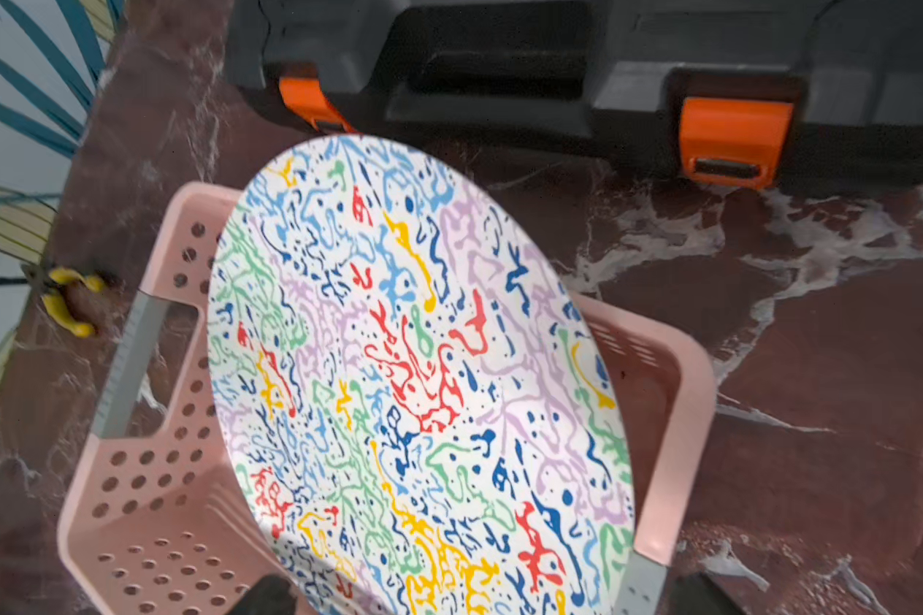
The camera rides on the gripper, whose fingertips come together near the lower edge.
TCP-closest the pink perforated basket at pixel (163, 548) or the plate at pixel (420, 423): The plate
